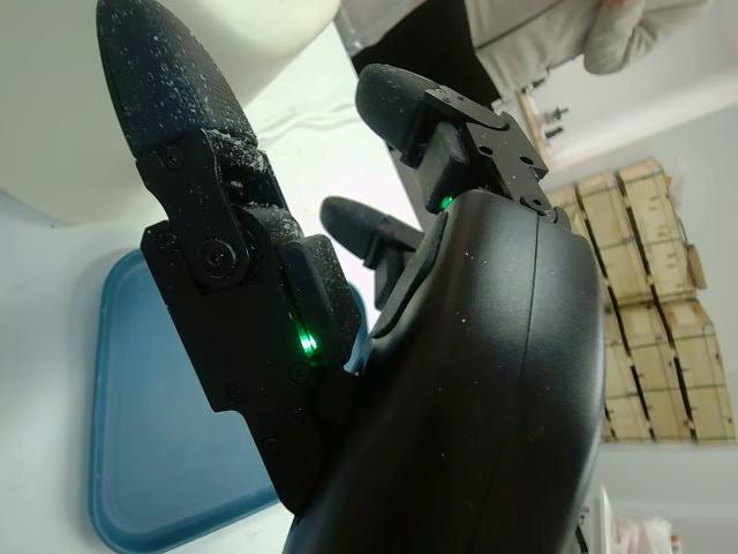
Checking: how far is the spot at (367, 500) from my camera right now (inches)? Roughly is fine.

The spot at (367, 500) sits about 2 in away.

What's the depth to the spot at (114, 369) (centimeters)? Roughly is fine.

Looks like 18 cm.

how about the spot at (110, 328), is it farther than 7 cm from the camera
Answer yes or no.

yes

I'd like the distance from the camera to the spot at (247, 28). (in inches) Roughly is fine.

It's 4 in away.

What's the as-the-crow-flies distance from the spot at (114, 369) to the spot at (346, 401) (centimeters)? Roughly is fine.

16 cm

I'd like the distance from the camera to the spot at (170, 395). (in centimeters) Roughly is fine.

Depth: 20 cm.

